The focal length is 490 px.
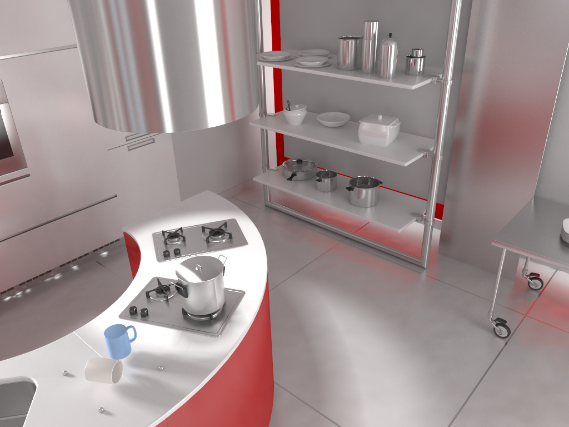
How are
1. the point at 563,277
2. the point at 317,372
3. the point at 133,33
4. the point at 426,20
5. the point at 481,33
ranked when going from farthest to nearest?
1. the point at 563,277
2. the point at 426,20
3. the point at 481,33
4. the point at 317,372
5. the point at 133,33

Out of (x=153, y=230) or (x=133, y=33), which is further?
(x=153, y=230)

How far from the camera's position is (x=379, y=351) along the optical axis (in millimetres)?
3021

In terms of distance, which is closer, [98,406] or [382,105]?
[98,406]

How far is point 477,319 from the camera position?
325 cm

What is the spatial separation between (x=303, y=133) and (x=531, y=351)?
2.17 meters

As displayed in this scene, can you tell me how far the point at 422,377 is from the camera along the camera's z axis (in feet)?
9.29

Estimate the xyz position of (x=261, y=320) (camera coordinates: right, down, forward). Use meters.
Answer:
(-0.10, 0.47, 2.15)

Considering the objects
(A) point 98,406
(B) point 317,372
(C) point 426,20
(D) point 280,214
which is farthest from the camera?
(D) point 280,214

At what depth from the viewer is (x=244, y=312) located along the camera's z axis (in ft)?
6.64

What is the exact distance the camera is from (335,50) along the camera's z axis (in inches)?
157

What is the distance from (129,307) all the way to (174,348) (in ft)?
1.02

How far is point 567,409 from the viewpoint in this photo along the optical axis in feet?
8.56

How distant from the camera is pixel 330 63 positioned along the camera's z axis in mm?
3667

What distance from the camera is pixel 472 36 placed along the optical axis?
3167 millimetres

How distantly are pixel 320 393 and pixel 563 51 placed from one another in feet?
7.89

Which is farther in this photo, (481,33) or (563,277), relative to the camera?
(563,277)

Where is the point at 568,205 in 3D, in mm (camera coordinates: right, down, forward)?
(1826, -48, 3172)

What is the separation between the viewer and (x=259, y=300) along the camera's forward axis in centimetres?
209

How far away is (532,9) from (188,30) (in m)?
2.29

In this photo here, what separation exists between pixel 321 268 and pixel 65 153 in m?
2.08

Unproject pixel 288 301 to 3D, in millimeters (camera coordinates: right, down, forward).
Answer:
(29, 619, 3484)

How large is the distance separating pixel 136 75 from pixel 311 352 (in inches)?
80.6
